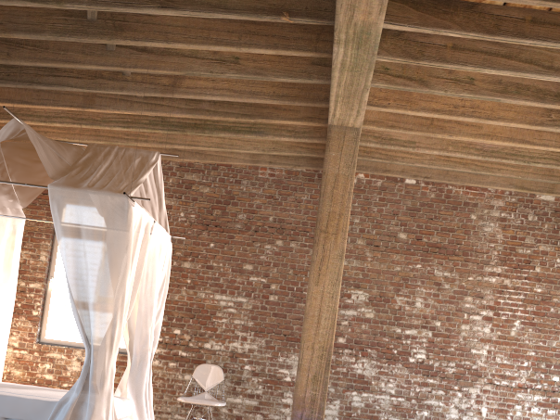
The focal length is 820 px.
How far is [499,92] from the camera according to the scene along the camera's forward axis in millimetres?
6987

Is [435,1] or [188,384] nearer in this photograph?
[435,1]

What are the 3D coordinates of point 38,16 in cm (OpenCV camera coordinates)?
(-186, -146, 664)

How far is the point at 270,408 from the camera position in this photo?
9.45 m

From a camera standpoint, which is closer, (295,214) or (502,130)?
(502,130)

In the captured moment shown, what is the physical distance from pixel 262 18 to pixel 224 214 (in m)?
4.24

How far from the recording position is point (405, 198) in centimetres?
989

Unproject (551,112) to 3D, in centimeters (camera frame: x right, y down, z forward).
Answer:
(245, -87, 755)

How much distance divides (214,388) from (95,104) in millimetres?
3489

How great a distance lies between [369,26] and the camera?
531cm

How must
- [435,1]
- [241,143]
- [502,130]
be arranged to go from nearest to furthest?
[435,1] < [502,130] < [241,143]

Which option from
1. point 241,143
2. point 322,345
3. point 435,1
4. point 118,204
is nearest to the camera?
point 435,1

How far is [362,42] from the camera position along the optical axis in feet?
18.2

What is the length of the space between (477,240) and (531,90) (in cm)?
309

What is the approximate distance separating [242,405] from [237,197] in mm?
2496

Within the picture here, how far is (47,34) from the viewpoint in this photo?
21.7ft

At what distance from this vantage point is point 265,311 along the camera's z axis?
31.8ft

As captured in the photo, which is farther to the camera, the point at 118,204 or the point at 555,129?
the point at 555,129

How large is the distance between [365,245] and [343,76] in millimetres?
3893

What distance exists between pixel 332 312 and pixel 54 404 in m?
2.43

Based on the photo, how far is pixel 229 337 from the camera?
9.64m

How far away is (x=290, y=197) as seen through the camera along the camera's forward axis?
995cm

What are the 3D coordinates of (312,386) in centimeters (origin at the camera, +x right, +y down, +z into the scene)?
(29, 151, 692)
